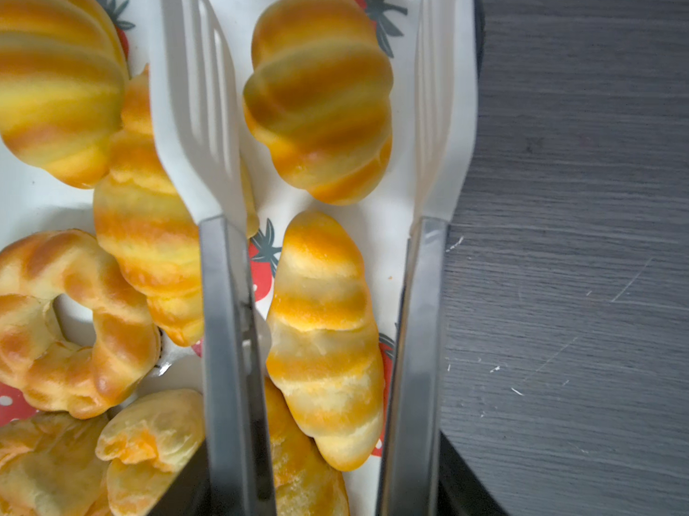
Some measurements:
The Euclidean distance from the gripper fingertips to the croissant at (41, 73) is 6.9 inches.
